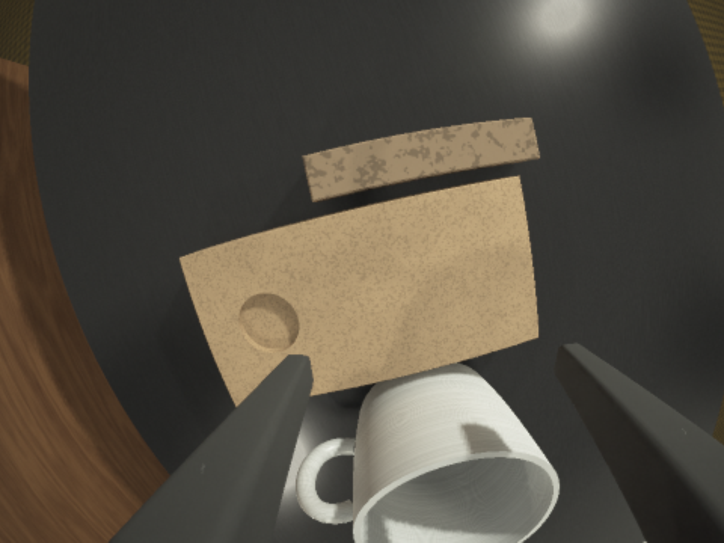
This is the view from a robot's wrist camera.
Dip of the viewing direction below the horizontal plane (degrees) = 78
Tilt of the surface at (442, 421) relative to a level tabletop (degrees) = 89
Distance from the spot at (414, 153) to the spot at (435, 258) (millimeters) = 47
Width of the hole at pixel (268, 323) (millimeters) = 29
